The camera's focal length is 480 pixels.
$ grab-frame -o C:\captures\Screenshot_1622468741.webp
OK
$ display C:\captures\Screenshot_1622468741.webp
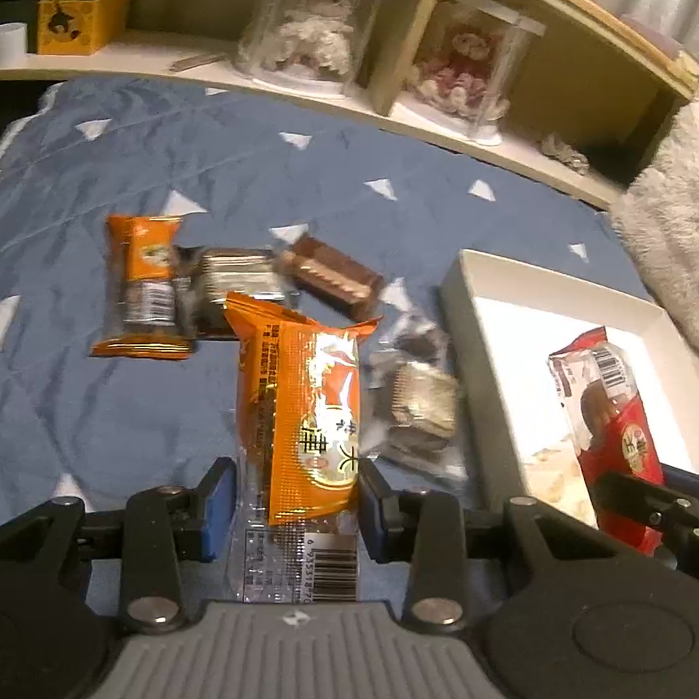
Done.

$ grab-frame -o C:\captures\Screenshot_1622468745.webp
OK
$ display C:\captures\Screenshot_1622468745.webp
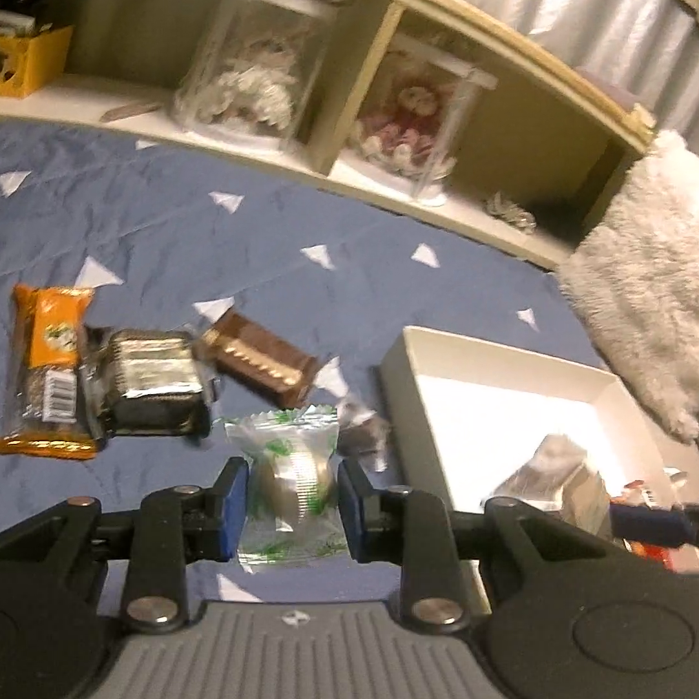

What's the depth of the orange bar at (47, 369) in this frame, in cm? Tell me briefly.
About 25.0 centimeters.
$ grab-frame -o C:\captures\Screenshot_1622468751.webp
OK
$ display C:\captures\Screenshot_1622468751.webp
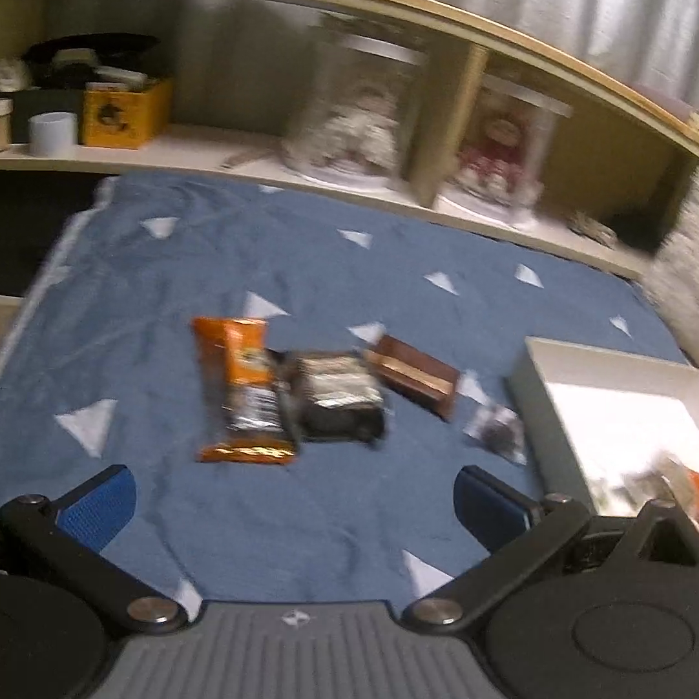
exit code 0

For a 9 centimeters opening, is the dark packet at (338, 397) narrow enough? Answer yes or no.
yes
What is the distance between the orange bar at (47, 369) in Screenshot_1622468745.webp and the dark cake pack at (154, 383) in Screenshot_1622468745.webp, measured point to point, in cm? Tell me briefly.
~6.4 centimeters
